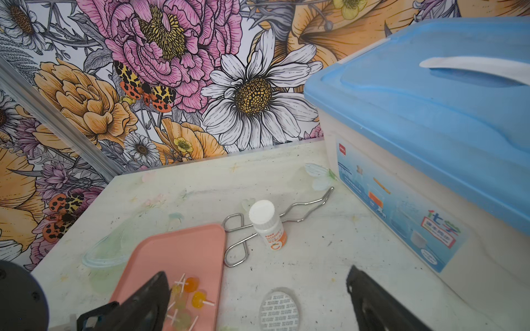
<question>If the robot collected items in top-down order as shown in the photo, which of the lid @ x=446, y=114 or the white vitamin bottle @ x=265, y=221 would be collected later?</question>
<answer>The white vitamin bottle</answer>
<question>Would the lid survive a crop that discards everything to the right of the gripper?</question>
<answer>No</answer>
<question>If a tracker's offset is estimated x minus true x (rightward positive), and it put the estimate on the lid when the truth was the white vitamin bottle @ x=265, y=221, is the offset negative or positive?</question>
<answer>Positive</answer>
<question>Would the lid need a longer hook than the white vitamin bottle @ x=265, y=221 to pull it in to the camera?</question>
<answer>No</answer>
